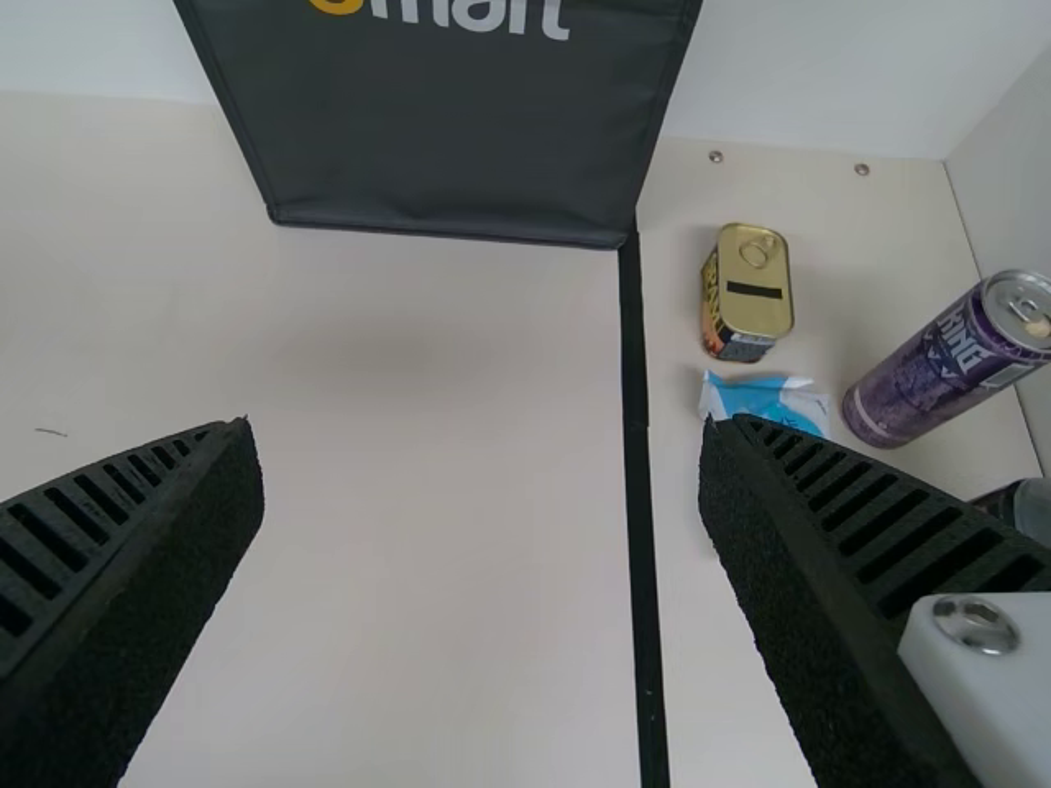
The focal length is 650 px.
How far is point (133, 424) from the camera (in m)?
0.45
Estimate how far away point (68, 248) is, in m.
0.50
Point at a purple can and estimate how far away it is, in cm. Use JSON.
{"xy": [991, 337], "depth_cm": 35.4}
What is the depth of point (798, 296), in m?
0.53
